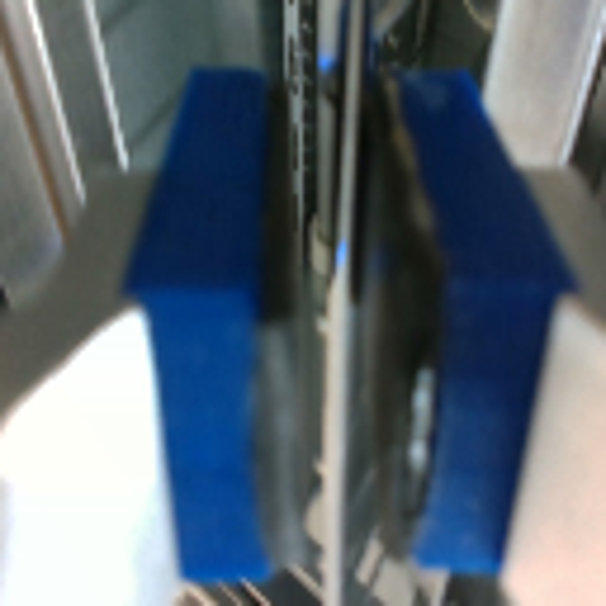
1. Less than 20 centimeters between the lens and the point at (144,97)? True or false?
true
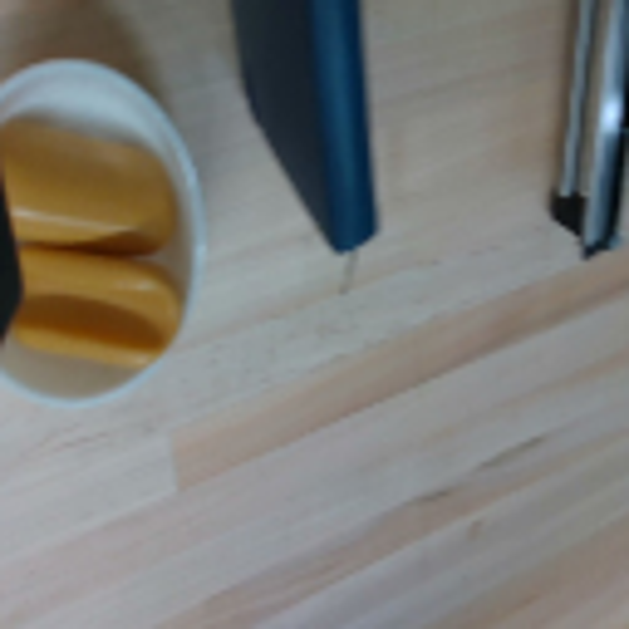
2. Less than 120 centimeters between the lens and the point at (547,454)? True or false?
true
